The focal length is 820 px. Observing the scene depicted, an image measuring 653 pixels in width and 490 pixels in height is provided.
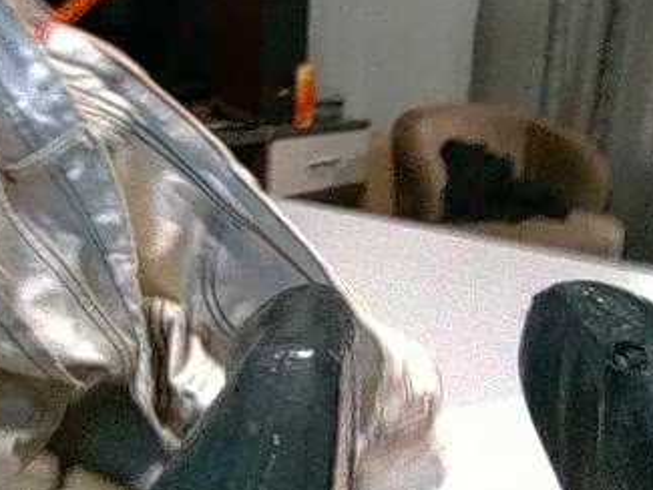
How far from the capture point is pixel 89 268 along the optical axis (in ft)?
1.547

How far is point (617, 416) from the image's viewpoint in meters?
0.073

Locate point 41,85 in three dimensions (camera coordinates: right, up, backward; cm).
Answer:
(-14.8, 8.3, -43.3)

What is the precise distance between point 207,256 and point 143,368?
2.98 inches

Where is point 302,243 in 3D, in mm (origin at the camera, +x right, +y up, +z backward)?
(-13, 1, -475)

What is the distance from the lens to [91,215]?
465mm

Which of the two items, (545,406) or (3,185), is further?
(3,185)

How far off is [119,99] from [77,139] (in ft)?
0.119

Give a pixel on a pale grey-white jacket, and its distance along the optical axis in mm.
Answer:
[5, 268], 449 mm

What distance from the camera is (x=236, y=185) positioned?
48.0 cm

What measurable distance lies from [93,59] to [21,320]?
14.9cm

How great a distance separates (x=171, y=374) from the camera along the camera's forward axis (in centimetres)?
49.7

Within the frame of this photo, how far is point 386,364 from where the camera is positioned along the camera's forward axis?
0.429 metres

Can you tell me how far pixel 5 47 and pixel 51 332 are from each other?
0.154m

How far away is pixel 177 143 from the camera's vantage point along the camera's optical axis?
47.7cm

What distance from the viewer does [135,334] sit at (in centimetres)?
48.5

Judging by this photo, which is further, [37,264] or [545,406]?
[37,264]
